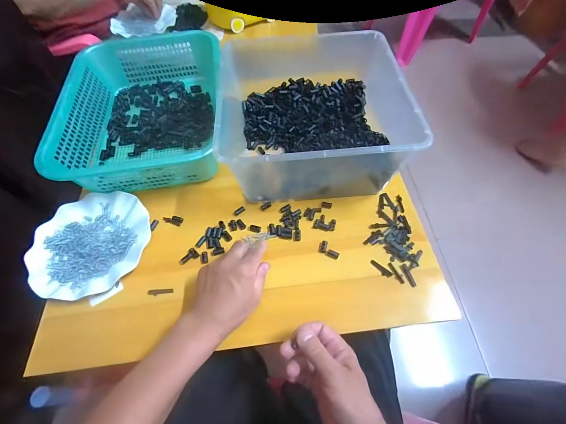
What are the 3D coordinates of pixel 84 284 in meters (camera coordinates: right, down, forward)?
(-0.297, 0.108, 0.421)

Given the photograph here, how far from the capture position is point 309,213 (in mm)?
484

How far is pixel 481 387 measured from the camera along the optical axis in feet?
2.31

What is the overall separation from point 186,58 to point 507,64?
5.018 feet

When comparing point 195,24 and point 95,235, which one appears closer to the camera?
point 95,235

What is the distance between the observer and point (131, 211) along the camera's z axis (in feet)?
1.59

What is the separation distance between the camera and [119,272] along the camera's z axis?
1.395 feet

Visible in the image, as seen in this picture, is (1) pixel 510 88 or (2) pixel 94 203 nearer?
(2) pixel 94 203

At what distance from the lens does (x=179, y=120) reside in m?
0.60

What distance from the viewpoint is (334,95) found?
565mm

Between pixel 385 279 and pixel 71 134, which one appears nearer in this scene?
pixel 385 279

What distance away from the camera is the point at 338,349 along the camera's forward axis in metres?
0.34

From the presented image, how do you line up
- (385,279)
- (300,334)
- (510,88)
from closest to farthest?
(300,334) < (385,279) < (510,88)

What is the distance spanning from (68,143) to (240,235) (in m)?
0.35

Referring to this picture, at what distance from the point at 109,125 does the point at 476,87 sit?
66.08 inches

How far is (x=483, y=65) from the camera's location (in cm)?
144.1

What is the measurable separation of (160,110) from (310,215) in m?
0.42

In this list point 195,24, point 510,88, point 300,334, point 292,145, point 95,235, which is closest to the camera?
point 300,334

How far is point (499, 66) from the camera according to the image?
1387 millimetres

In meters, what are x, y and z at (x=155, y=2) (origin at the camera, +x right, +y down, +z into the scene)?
(-0.361, -0.593, 0.795)

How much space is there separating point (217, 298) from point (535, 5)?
2.25 m

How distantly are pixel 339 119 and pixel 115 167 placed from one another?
0.42m

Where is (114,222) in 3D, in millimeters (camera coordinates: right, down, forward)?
(-290, 18, 484)
